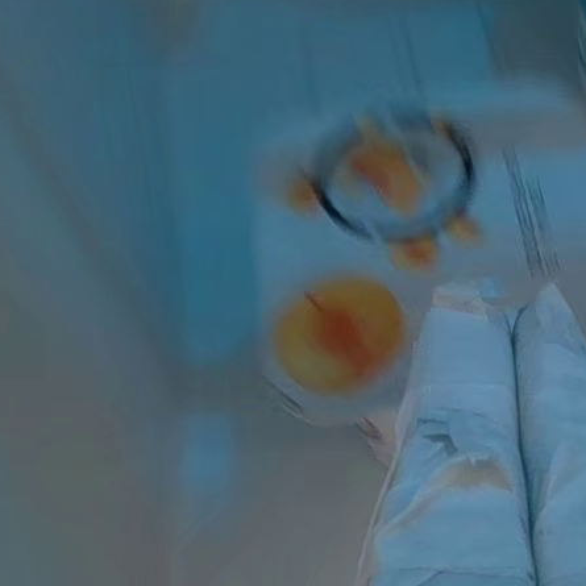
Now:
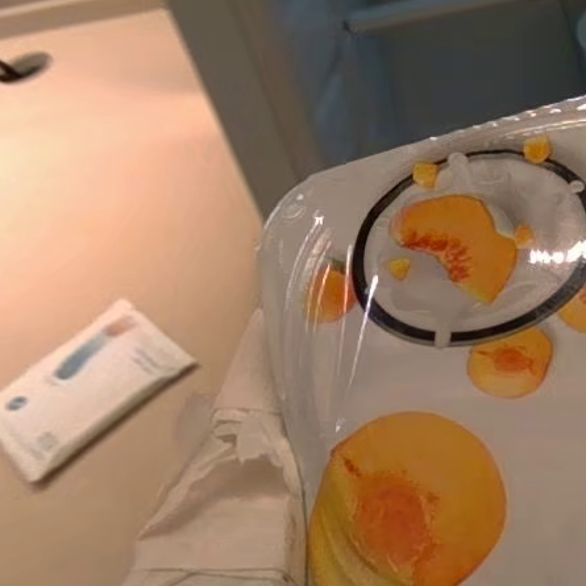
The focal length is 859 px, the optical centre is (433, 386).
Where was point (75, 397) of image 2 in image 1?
out of view
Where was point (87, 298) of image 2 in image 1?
out of view
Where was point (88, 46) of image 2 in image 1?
out of view
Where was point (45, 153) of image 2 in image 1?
out of view
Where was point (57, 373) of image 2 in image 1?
out of view
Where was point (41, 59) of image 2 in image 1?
out of view
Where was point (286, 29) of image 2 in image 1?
out of view
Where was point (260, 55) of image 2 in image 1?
out of view
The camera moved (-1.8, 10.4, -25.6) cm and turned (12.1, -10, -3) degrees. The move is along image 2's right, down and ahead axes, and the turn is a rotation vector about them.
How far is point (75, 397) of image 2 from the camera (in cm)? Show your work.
Match in image 1: out of view, so can't triangulate
Depth ≈ 54.7 cm
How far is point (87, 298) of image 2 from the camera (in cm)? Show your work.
Match in image 1: out of view, so can't triangulate
Depth ≈ 61.9 cm
